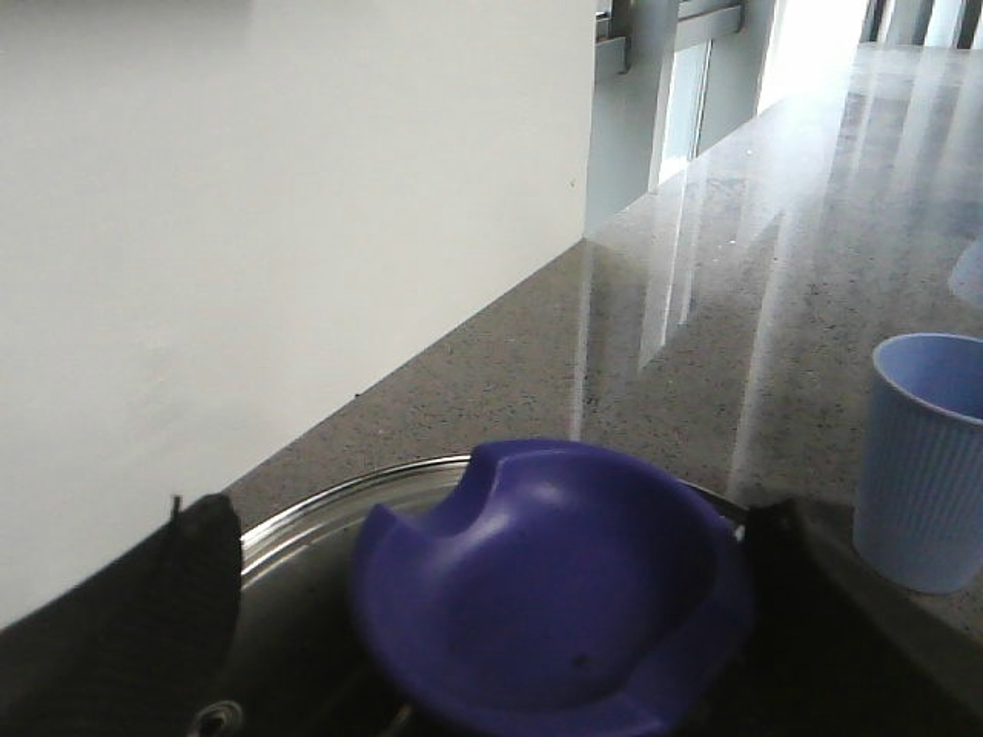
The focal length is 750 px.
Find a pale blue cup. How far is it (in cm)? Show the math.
Location: (919, 499)
Endpoints: (918, 333), (918, 590)
Size in pixels = 590 - 333 = 257 px
True size ≈ 12.3 cm
Distance = focal length × true size / size in pixels = 750 × 12.3 / 257 = 35.9 cm
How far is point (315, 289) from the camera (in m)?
0.440
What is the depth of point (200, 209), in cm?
35.7
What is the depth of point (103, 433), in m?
0.342
